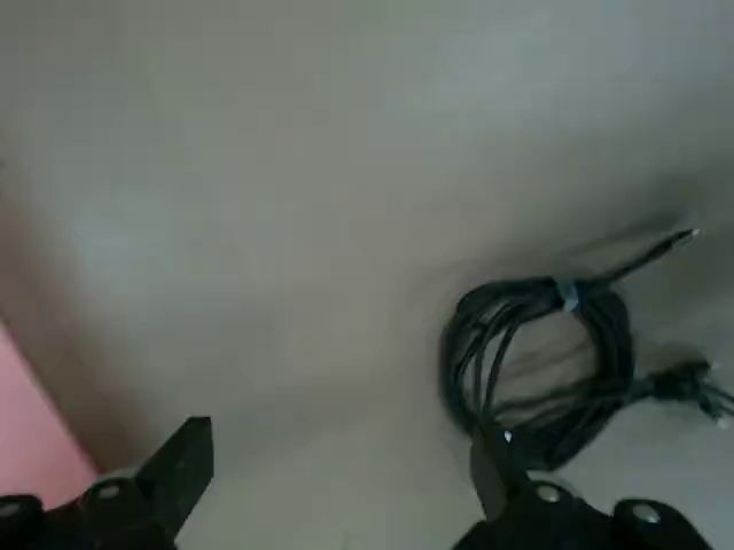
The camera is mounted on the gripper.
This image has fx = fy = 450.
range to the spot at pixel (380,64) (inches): 11.6
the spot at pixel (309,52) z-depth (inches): 11.4
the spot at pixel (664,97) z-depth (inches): 11.8
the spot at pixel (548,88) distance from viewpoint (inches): 11.8
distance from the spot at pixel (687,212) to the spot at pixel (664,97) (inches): 3.2
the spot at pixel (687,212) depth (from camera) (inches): 12.5
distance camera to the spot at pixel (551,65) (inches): 11.6
